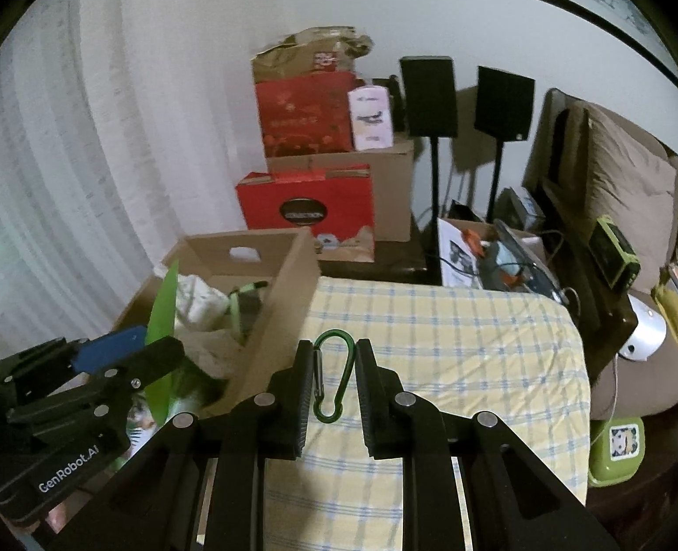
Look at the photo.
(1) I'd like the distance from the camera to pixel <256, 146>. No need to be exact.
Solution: About 24 inches
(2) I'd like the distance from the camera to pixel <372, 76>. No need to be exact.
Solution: About 28 inches
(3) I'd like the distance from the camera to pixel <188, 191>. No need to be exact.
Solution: About 17 inches
